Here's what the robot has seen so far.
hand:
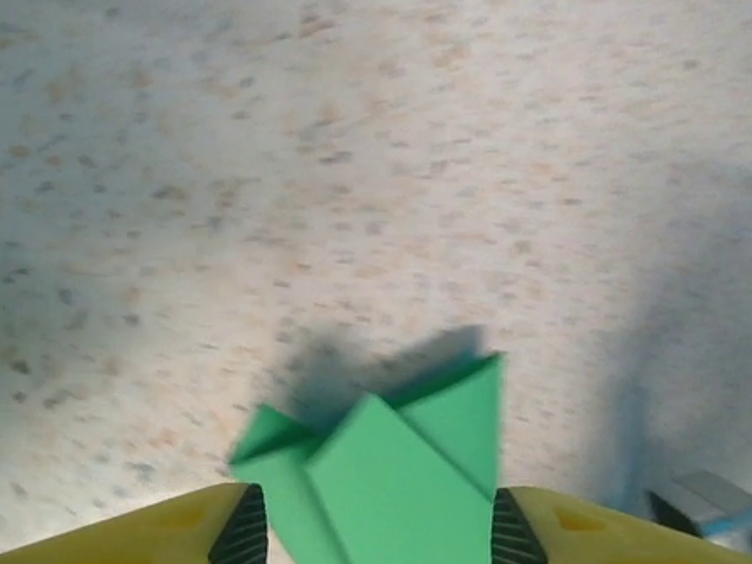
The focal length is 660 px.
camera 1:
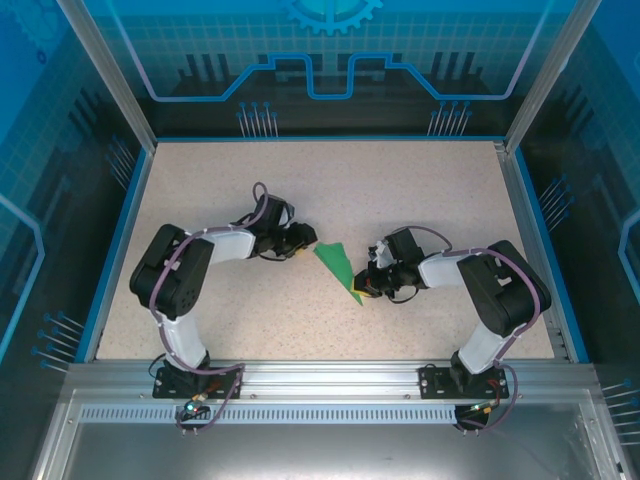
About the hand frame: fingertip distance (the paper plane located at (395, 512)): 68 millimetres
